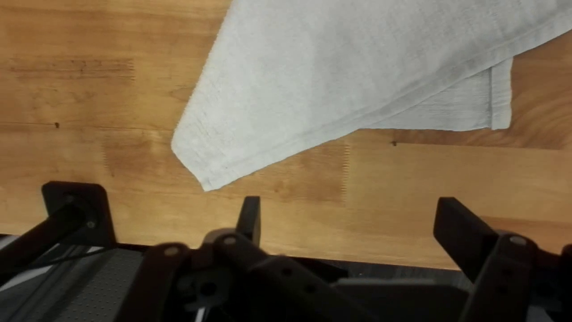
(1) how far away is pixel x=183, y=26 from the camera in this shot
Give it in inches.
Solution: Its depth is about 12.2 inches.
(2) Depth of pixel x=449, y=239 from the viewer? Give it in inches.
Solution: About 5.8 inches from the camera.
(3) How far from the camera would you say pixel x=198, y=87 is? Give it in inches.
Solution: About 12.5 inches from the camera.
